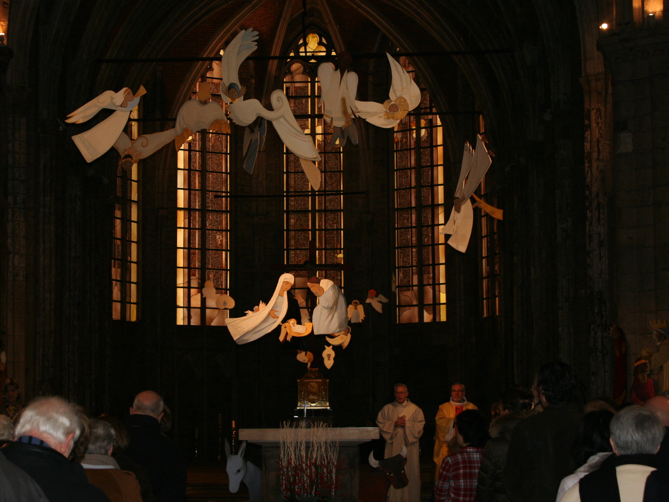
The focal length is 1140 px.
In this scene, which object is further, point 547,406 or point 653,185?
point 653,185

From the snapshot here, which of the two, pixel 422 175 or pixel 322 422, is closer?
pixel 322 422

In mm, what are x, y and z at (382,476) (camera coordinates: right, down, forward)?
(508, 2409, 12196)

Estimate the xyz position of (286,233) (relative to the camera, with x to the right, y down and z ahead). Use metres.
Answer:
(-1.15, -0.41, 27.41)

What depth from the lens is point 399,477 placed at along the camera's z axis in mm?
11925

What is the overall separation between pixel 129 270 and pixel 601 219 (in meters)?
13.7

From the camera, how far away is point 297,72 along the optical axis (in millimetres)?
27651

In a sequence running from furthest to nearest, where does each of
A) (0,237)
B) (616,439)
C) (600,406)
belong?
(0,237)
(600,406)
(616,439)

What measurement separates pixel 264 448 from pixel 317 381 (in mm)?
5568

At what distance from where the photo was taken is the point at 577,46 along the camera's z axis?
1816cm

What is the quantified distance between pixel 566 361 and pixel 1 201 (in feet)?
30.5

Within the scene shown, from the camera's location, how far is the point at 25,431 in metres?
3.81

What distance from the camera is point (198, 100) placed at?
1307cm

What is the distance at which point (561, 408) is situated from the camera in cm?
542

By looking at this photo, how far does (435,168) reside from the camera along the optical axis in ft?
86.8

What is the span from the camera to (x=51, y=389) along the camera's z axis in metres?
17.4

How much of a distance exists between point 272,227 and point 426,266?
12.5 feet

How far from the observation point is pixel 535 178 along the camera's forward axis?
2019cm

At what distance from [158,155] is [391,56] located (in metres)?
14.8

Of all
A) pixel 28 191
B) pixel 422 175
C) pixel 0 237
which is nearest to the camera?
pixel 0 237

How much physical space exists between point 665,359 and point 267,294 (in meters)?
16.1

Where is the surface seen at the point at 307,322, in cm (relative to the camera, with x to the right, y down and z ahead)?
(-43, 114, 1823)

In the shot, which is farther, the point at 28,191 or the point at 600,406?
the point at 28,191
